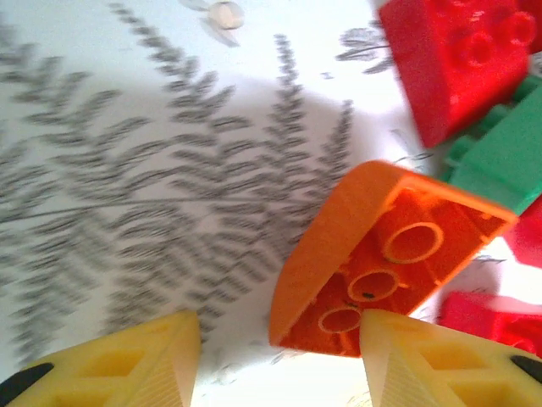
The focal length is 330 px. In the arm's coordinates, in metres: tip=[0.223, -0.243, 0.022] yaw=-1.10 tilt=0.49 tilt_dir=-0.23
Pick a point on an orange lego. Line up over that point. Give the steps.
Orange lego: pixel (373, 254)
Where the gripper would land: (280, 324)
Error right in the picture: about 0.019 m
Error up in the picture: about 0.022 m
Picture right, in the arm's axes = (cos(yaw), sin(yaw)) = (cos(-1.10), sin(-1.10)) = (0.454, -0.891)
Picture up, in the arm's axes = (-sin(yaw), cos(yaw)) = (0.891, 0.454)
Move = error right * picture right + error up * picture up = 0.019 * (0.454, -0.891) + 0.022 * (0.891, 0.454) = (0.028, -0.007) m
New position = tip + move = (0.223, -0.243) + (0.028, -0.007) = (0.251, -0.250) m
Distance to move = sqrt(0.028^2 + (-0.007)^2) = 0.029 m
Already lined up (within 0.02 m)? 0.029 >= 0.02, so no
